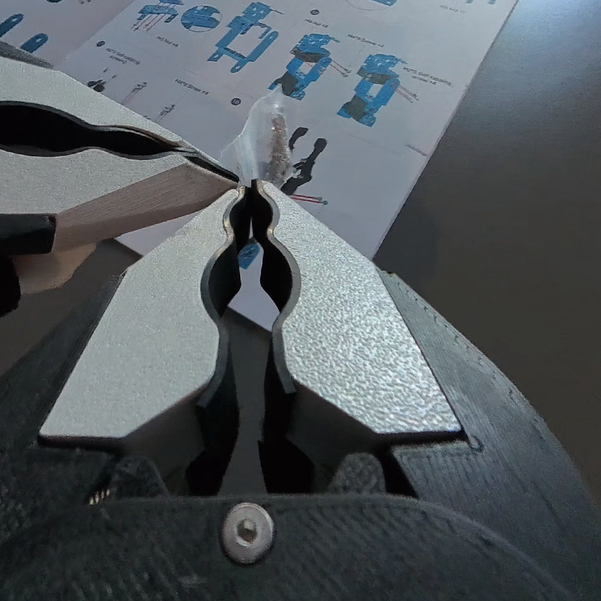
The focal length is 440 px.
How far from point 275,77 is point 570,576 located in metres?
0.22

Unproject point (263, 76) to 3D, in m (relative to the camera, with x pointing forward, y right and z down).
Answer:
(0.220, -0.020, -0.121)

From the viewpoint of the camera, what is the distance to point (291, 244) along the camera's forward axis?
4.09 inches

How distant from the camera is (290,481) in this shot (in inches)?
5.91

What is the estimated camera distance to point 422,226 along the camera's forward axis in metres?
0.19

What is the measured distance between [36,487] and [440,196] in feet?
0.58

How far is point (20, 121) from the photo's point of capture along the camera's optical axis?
0.11 m

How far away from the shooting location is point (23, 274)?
0.412ft

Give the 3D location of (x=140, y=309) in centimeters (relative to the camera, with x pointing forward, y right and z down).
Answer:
(8.5, -3.2, 0.1)

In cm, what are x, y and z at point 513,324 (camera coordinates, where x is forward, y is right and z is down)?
(17.2, 7.6, 0.7)

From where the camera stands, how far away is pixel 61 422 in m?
0.07

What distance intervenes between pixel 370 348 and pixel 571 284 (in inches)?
5.18

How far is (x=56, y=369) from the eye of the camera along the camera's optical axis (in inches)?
2.88

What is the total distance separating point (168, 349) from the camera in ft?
0.26

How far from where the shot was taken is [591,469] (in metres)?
0.15
